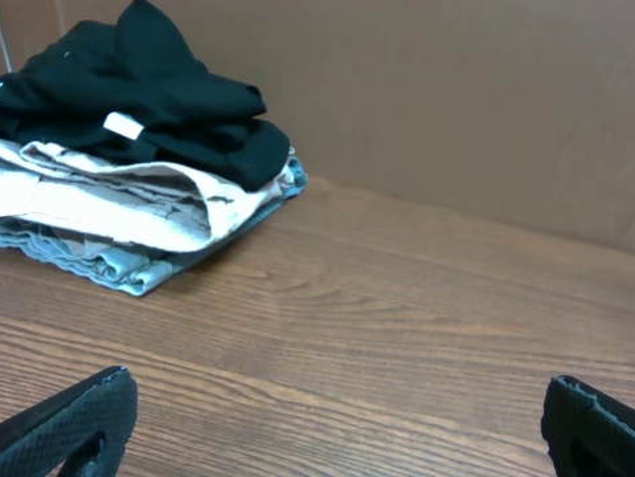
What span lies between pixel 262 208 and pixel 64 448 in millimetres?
419

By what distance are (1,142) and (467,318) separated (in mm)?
427

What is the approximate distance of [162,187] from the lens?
0.355 metres

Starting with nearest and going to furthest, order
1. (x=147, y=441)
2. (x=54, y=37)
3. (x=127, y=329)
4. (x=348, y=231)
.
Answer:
1. (x=147, y=441)
2. (x=127, y=329)
3. (x=348, y=231)
4. (x=54, y=37)

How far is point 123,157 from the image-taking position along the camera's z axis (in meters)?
0.350

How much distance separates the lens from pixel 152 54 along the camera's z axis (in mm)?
393

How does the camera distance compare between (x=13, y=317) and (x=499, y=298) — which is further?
(x=499, y=298)

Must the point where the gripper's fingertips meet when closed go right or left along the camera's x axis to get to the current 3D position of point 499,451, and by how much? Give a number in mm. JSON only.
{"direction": "right", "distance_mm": 118}

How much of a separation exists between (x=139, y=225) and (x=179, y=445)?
16.6cm

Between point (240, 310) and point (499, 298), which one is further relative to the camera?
point (499, 298)

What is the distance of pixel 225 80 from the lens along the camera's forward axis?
450 millimetres

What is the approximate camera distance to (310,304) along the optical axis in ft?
1.241

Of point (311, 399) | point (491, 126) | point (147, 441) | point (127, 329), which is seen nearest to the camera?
point (147, 441)

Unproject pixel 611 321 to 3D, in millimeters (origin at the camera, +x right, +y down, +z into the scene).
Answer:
(315, 89, 438)

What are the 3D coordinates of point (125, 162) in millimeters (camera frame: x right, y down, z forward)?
(-154, -61, 355)

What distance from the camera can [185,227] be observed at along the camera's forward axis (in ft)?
1.121

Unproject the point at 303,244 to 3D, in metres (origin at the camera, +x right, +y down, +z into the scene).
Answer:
(-0.014, 0.006, 0.460)

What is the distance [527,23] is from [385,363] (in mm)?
411

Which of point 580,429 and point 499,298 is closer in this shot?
point 580,429

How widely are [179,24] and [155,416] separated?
0.463 m

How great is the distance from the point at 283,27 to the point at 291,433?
449 mm

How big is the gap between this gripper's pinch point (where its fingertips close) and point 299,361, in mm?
234

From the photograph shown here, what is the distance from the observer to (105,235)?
331 millimetres

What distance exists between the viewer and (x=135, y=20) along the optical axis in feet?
1.292

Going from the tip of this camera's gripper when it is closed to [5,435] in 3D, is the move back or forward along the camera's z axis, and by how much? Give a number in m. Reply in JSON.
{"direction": "back", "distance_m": 0.029}

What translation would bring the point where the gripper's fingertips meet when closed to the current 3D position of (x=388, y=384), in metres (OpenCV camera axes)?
(0.048, 0.075, 0.221)

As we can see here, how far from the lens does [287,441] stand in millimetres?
264
